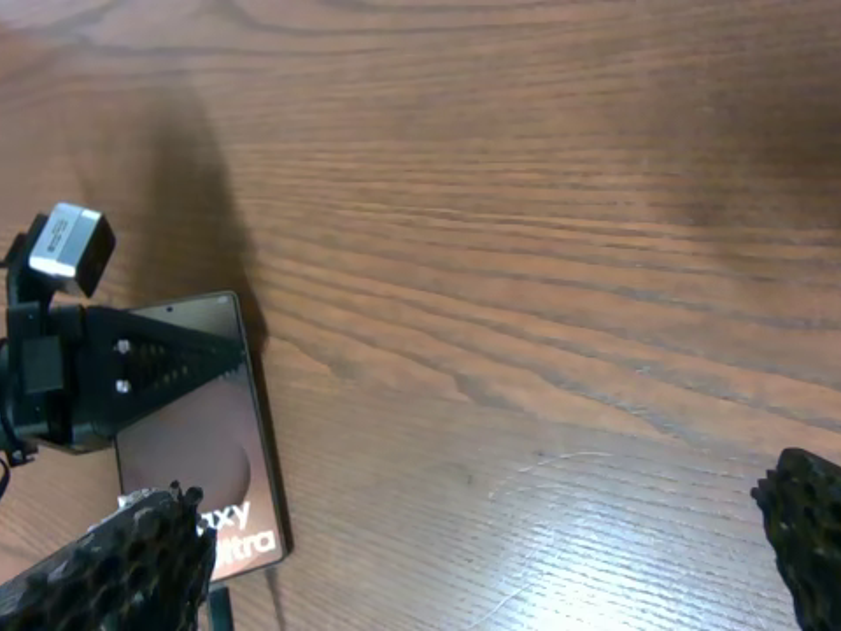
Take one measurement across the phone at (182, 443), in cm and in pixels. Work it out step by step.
Actual size ≈ 8.2 cm
Endpoints: (118, 457), (263, 426)
Size in pixels = √((263 − 118)² + (457 − 426)²) = 148 px
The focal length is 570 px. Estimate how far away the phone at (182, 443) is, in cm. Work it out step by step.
Distance from the camera = focal length × actual size ÷ size in pixels = 570 × 8.2 ÷ 148 = 31.6 cm
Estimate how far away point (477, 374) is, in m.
0.276
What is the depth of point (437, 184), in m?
0.300
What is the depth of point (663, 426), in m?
0.233
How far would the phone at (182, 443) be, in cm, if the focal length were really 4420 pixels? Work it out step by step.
Distance from the camera = focal length × actual size ÷ size in pixels = 4420 × 8.2 ÷ 148 = 244.9 cm
